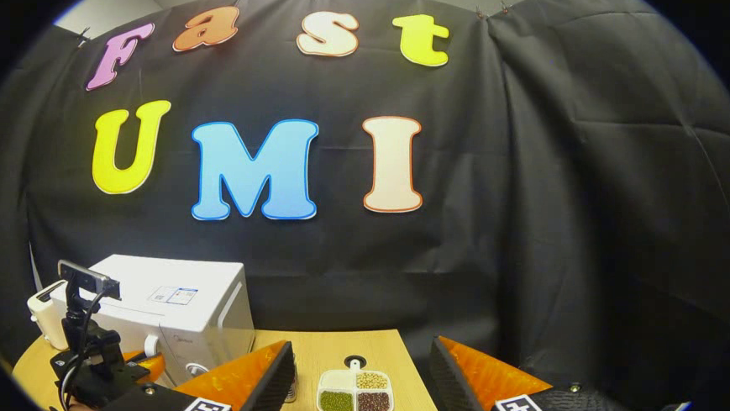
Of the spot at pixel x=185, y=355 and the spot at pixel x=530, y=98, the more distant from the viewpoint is the spot at pixel x=530, y=98.
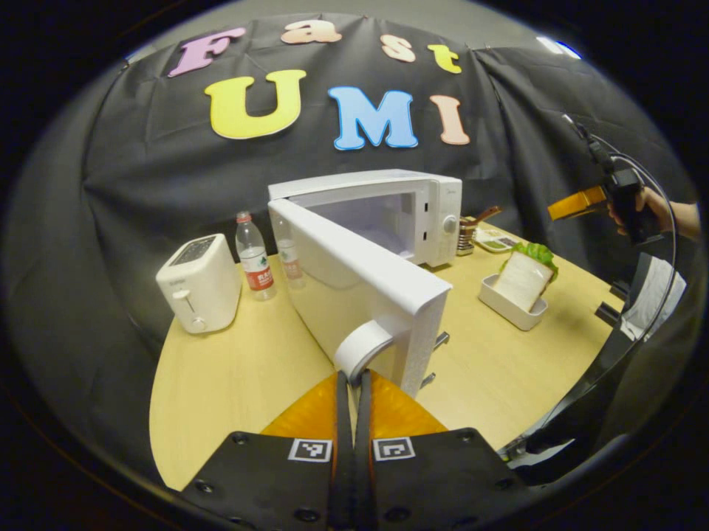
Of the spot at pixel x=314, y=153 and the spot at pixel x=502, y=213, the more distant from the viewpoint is the spot at pixel x=502, y=213.
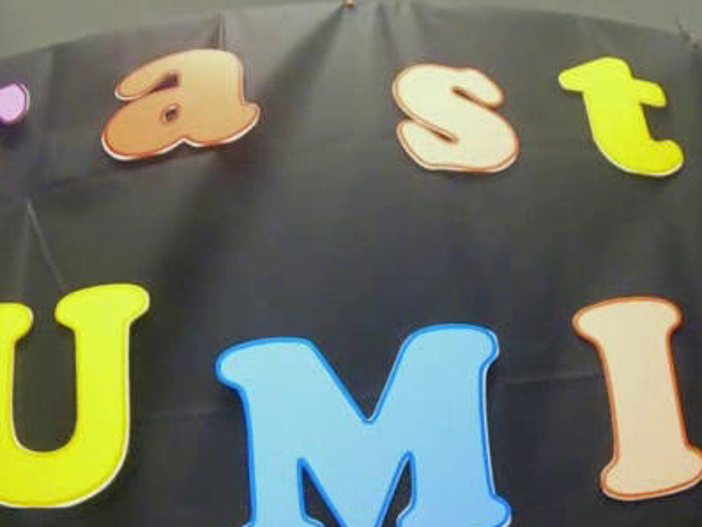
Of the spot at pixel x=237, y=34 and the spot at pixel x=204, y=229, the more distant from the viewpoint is the spot at pixel x=237, y=34.
